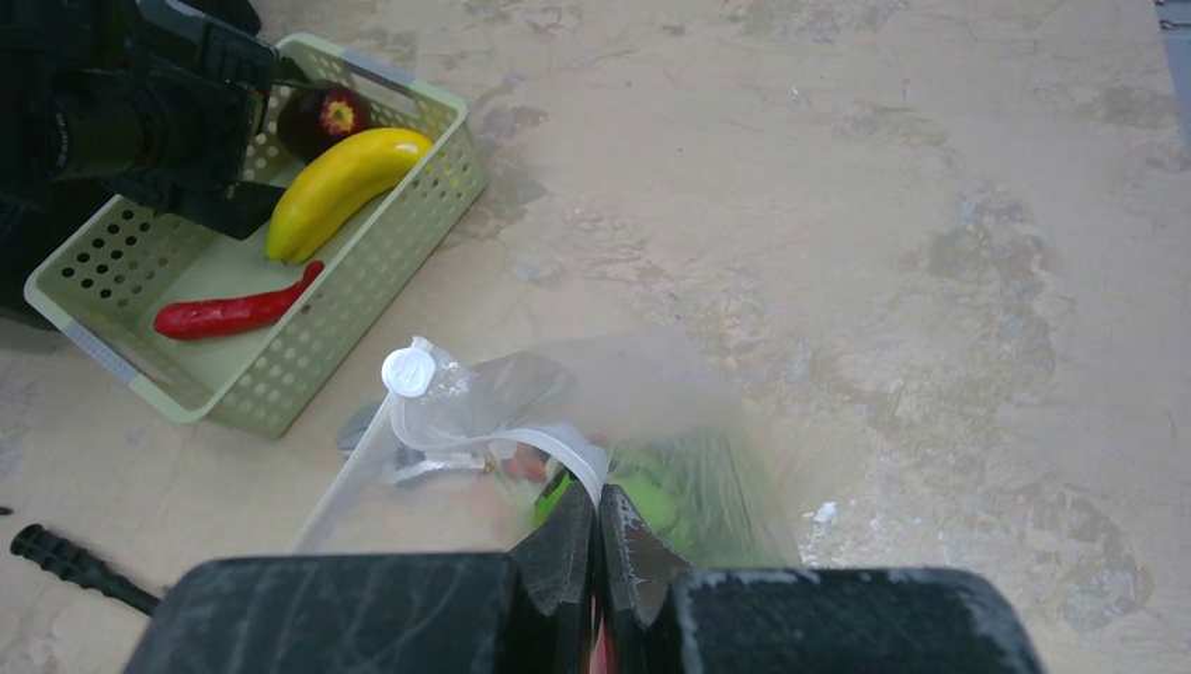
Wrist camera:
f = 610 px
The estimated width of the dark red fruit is eight centimetres.
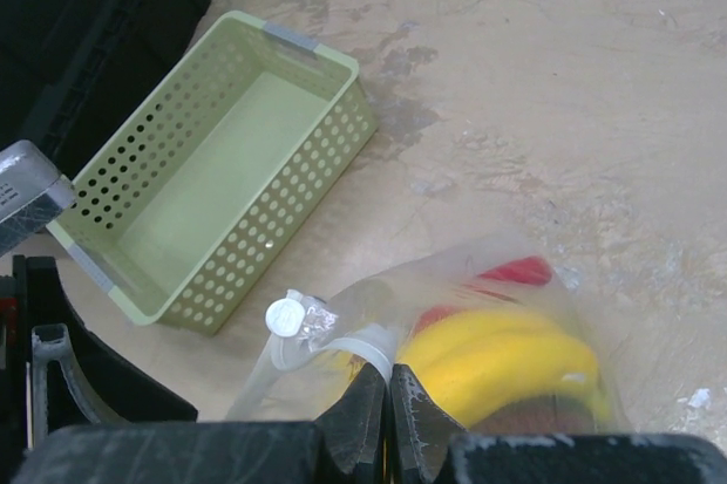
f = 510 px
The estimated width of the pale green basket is twenty-nine centimetres.
